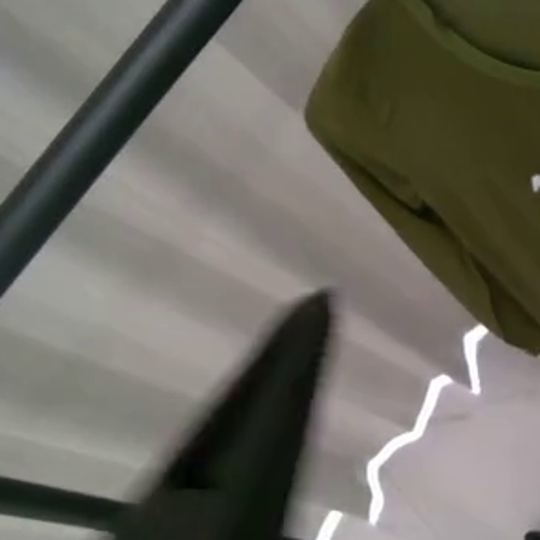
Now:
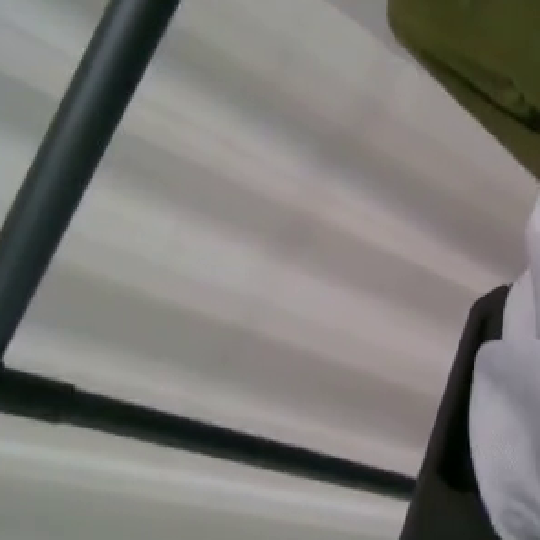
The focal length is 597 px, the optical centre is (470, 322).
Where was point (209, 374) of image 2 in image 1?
[39, 405]
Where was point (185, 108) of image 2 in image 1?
[49, 126]
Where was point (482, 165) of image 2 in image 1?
[356, 214]
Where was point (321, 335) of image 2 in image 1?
[173, 369]
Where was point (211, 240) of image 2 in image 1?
[61, 264]
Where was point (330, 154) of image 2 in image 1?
[205, 189]
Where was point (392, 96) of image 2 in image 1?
[276, 140]
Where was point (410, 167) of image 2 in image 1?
[286, 210]
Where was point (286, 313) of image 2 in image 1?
[137, 345]
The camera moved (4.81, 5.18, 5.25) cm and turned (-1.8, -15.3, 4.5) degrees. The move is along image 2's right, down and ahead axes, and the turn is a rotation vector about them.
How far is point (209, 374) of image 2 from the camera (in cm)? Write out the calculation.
Same point in image 1: (39, 405)
Lens distortion: too large to triangulate
Estimated depth: about 98.4 cm
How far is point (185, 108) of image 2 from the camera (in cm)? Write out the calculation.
Same point in image 1: (49, 126)
Lens distortion: too large to triangulate
Estimated depth: about 79.8 cm
